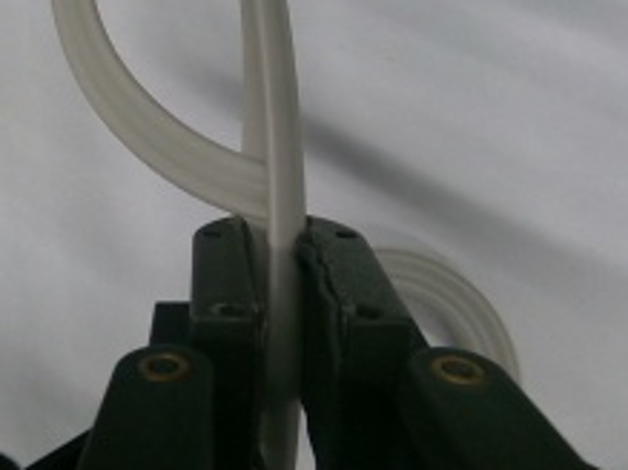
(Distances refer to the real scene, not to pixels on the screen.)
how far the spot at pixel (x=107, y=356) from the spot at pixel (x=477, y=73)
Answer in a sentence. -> The segment joining the spot at pixel (x=107, y=356) and the spot at pixel (x=477, y=73) has a length of 0.136 m.
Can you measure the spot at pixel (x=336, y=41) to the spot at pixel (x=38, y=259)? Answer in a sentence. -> From the spot at pixel (x=336, y=41) to the spot at pixel (x=38, y=259) it is 0.112 m.
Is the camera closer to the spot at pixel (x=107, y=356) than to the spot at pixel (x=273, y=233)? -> no
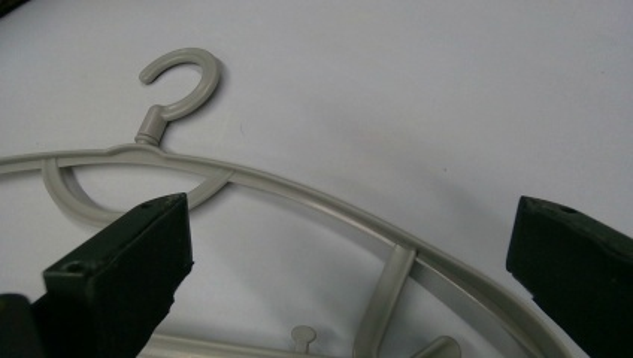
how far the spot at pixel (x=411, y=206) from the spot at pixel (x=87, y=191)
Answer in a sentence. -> The segment joining the spot at pixel (x=411, y=206) and the spot at pixel (x=87, y=191) has a length of 0.189 m.
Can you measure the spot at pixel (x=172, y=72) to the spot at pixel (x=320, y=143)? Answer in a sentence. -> From the spot at pixel (x=172, y=72) to the spot at pixel (x=320, y=143) it is 0.129 m.
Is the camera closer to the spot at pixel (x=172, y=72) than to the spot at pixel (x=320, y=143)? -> no
